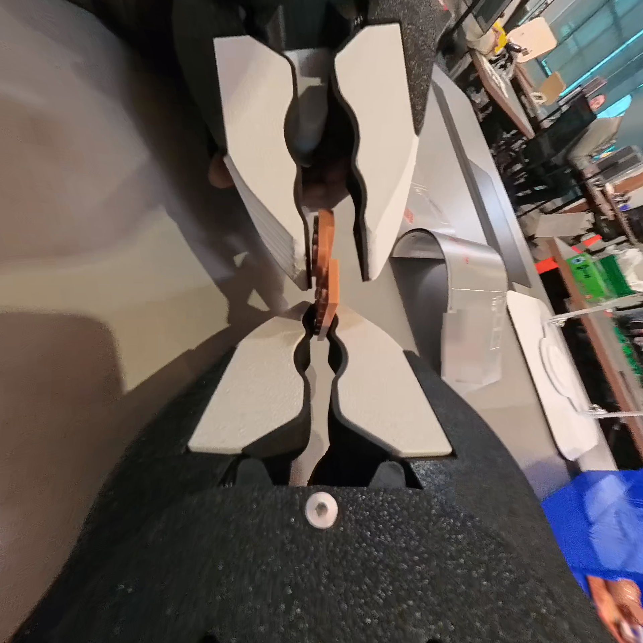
Q1. From this vantage point, how far off is the surface at column 614, row 555? Answer in cm.
A1. 15.6 cm

Q2. From this vantage point, how far off is the grey curved stand near column 462, row 271? Answer in cm.
A2. 22.8 cm

Q3. From this vantage point, how far off is the surface at column 235, row 81? Answer in cm.
A3. 9.7 cm

Q4. From this vantage point, how far off is the surface at column 617, row 2? Answer in cm.
A4. 403.2 cm

Q5. From this vantage point, how far off is the surface at column 156, row 117? Answer in cm.
A5. 16.5 cm

Q6. From this vantage point, how far off is the surface at column 597, row 184? Answer in cm.
A6. 325.8 cm

Q7. The surface at column 614, row 555 from the grey curved stand near column 462, row 271, distance? Answer in cm.
A7. 19.8 cm

